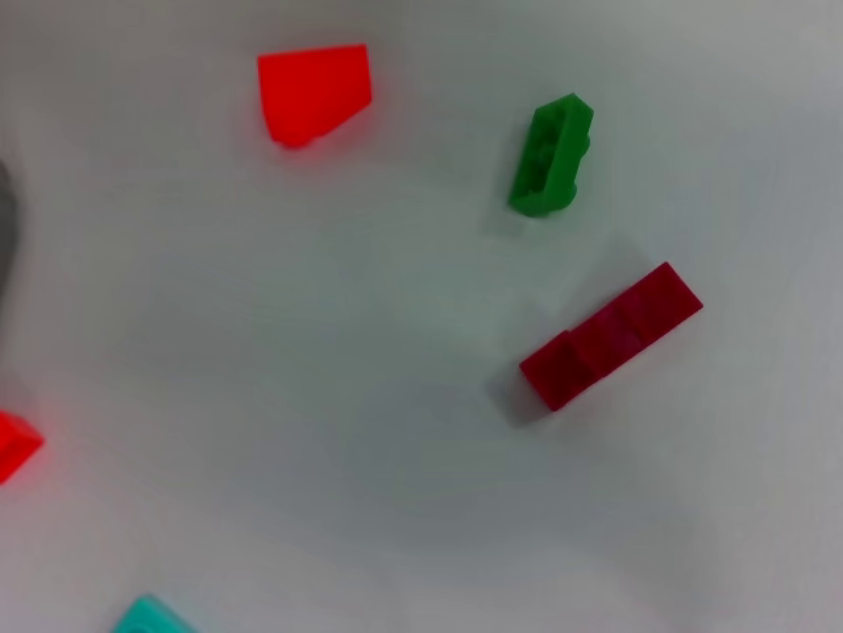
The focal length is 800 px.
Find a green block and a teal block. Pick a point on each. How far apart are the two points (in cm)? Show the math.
Green block: pixel (557, 144), depth ~ 21.7 cm
Teal block: pixel (148, 607), depth ~ 19.2 cm
Gap in the image plane ~ 15.4 cm
Depth gap = 21.7 - 19.2 = 2.5 cm
Distance = sqrt(gap in the image plane**2 + depth gap**2) = sqrt(15.4**2 + 2.5**2) = 15.6 cm
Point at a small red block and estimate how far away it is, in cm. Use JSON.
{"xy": [21, 441], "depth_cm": 20.0}
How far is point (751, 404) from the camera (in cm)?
21.3
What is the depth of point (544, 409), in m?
0.213
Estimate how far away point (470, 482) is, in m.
0.208
